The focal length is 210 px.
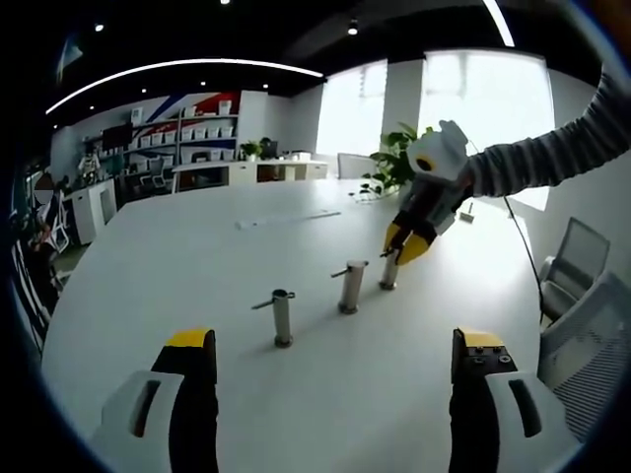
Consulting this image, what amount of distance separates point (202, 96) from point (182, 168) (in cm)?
306.6

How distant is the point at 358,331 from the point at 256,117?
575.8 cm

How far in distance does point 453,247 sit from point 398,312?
1.039ft

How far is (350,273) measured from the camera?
0.218 meters

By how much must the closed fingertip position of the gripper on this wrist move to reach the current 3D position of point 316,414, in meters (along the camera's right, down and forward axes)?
(-0.013, 0.077, 0.007)

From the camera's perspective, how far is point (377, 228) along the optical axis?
53.1 cm

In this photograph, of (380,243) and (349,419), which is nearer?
(349,419)

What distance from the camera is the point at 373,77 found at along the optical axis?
278.1cm

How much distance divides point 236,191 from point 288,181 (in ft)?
1.174

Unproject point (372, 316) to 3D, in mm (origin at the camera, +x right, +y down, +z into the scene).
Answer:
(51, 90, 236)

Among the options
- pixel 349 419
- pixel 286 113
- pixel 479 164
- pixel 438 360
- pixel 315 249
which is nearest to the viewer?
pixel 349 419

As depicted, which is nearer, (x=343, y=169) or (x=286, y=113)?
(x=343, y=169)

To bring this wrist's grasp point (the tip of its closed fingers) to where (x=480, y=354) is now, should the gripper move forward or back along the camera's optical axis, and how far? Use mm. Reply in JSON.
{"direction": "back", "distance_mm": 49}

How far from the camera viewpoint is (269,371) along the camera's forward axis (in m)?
0.155

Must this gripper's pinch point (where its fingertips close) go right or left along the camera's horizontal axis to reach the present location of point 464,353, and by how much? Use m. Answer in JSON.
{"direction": "right", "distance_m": 0.059}

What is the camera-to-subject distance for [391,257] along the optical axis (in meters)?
0.278

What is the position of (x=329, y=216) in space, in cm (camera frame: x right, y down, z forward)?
(0.2, -7.1, 58.2)

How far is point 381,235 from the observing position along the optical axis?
0.488 metres

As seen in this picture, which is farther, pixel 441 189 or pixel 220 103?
pixel 220 103

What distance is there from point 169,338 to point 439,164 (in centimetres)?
36.5

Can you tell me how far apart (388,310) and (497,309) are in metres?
0.196

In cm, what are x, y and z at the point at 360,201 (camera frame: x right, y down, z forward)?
(12.0, -15.4, 79.3)

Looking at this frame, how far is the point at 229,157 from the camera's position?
4386 mm

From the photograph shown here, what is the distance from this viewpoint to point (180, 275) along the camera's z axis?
259mm

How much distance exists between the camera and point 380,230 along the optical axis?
20.51 inches

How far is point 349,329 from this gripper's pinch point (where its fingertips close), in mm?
108

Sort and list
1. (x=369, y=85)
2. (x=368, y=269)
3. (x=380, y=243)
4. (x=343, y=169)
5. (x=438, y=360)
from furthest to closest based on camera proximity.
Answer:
(x=369, y=85) → (x=343, y=169) → (x=380, y=243) → (x=368, y=269) → (x=438, y=360)
